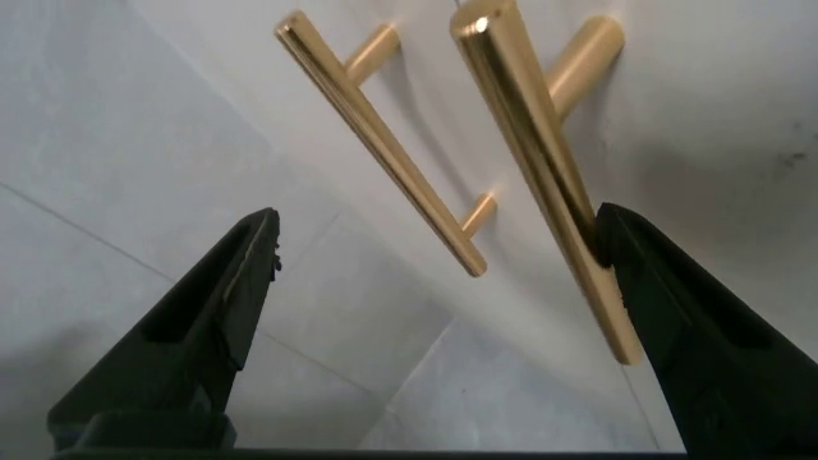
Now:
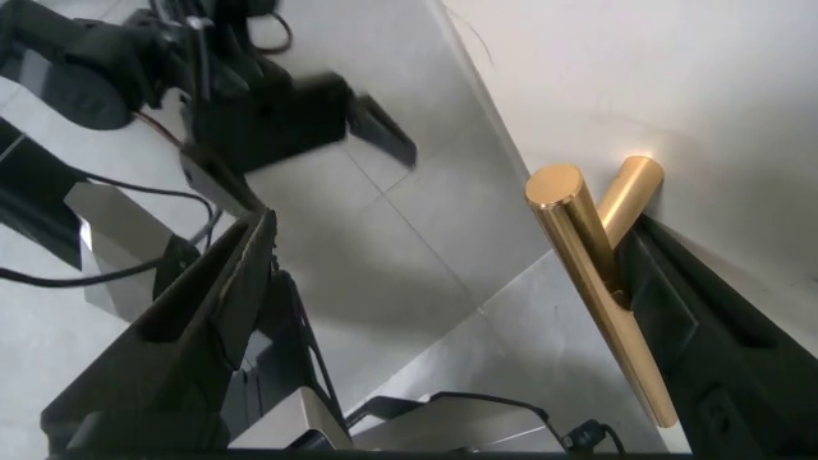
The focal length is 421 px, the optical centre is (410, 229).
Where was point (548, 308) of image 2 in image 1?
[455, 392]
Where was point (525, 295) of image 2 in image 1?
[430, 384]
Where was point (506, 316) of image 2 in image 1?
[417, 412]
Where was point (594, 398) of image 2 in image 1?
out of view
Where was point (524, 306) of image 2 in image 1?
[431, 396]
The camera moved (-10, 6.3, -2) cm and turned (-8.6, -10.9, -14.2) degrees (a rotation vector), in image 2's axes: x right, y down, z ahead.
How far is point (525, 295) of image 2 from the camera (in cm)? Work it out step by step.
Match in image 1: (430, 384)
Lens distortion: small
Corrected for the turn = (430, 384) rotated by (8.6, 10.9, 14.2) degrees = (478, 328)
Parallax in x = 478 − 525 = -47 px
Pixels from centre = 478 − 410 = 68 px
Depth = (focal length × move right − pixels from centre × move ahead) / parallax = (421 × (-10) − 68 × (-2)) / (-47) = (-4210 − (-136)) / (-47) = -4074 / (-47) = 86.7 cm
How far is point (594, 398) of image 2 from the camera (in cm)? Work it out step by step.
Match in image 1: out of view, so can't triangulate
Depth by eye ≈ 69.4 cm
